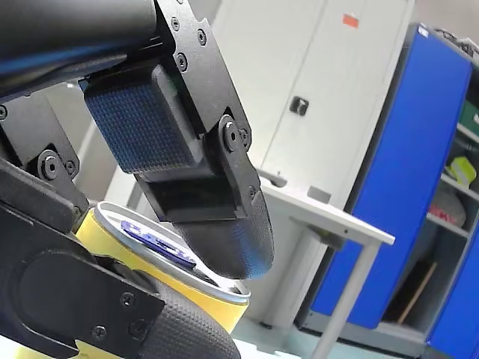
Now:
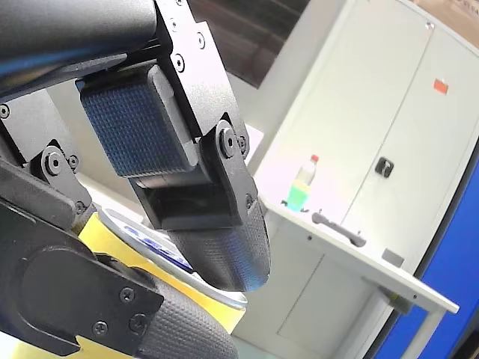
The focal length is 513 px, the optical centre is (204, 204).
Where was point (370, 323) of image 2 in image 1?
[305, 263]
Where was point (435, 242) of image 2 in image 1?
[362, 175]
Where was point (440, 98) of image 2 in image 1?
[351, 33]
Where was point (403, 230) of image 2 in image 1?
[326, 166]
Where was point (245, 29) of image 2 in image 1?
out of view
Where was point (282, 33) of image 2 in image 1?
out of view
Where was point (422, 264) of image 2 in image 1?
[351, 198]
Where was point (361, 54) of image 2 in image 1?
out of view
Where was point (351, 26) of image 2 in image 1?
out of view
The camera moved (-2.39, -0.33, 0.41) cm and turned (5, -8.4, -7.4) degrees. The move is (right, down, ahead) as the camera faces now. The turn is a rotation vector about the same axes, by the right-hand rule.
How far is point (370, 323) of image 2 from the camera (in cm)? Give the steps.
In image 1: (305, 263)
Lens distortion: too large to triangulate
Depth by eye ~ 237.1 cm
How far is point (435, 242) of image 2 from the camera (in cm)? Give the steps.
In image 1: (362, 175)
Lens distortion: too large to triangulate
Depth by eye ~ 236.4 cm
